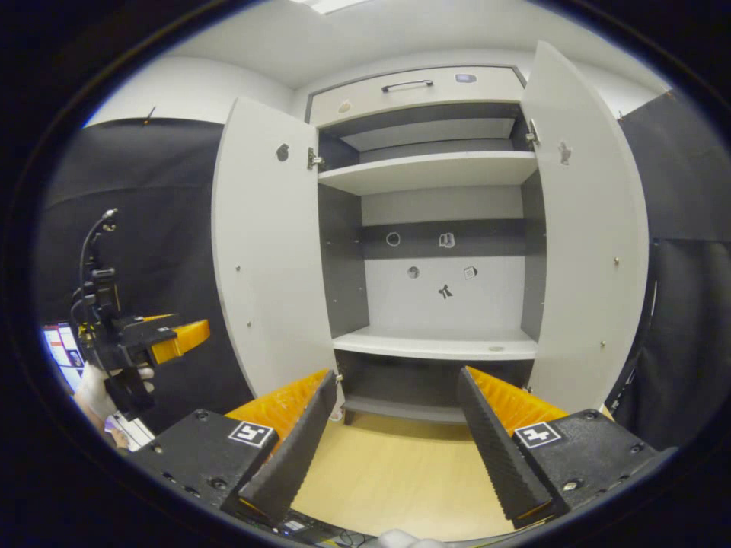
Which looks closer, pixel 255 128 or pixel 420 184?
pixel 255 128

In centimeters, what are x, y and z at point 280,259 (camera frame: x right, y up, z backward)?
(-16.1, 3.2, -44.2)

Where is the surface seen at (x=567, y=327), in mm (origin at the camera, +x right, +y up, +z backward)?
(288, -88, -254)

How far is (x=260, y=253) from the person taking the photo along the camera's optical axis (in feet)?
1.292

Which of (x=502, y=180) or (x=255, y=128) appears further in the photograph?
(x=502, y=180)

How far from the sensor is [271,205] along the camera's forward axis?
1.334ft

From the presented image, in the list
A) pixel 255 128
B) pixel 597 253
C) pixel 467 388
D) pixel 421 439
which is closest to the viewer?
pixel 467 388

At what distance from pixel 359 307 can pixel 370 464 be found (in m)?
0.576

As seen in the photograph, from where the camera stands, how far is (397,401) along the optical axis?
25.21 inches

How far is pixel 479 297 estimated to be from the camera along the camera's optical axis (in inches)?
28.09

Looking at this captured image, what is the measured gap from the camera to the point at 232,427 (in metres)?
0.068

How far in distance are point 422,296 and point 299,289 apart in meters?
0.444

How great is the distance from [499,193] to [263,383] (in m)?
0.795

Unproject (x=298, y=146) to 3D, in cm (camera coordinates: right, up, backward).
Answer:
(-15.3, 30.9, -44.6)

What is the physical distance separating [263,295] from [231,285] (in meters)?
0.075

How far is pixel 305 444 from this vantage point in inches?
3.19

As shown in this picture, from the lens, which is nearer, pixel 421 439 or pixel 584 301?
pixel 584 301

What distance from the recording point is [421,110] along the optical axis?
1.376 feet

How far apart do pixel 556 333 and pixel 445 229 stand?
19.66 inches

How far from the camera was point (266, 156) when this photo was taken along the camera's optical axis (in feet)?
1.230

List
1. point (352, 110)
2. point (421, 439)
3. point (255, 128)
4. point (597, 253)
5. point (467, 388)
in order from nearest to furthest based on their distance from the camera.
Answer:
point (467, 388) → point (597, 253) → point (255, 128) → point (352, 110) → point (421, 439)

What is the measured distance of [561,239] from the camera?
0.280 m

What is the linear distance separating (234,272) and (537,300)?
0.621 metres
